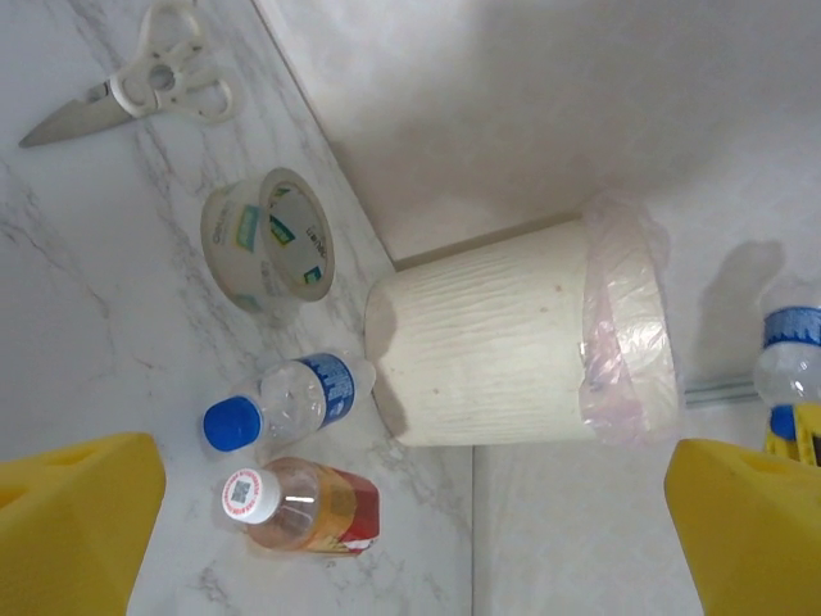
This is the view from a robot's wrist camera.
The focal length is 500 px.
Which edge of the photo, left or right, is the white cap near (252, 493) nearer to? Left
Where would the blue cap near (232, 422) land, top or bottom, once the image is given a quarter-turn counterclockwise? Bottom
